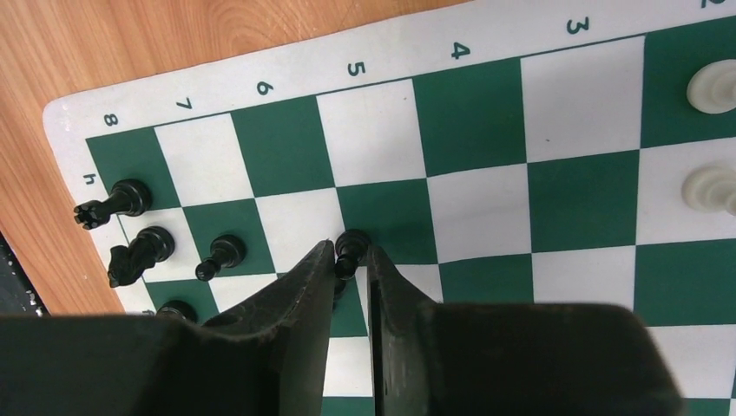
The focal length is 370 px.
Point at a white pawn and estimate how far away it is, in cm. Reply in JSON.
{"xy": [712, 87], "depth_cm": 11.4}
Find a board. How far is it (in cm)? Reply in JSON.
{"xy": [479, 129], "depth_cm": 13.5}
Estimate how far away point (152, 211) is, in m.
0.173
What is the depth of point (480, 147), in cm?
13.7
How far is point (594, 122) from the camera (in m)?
0.128
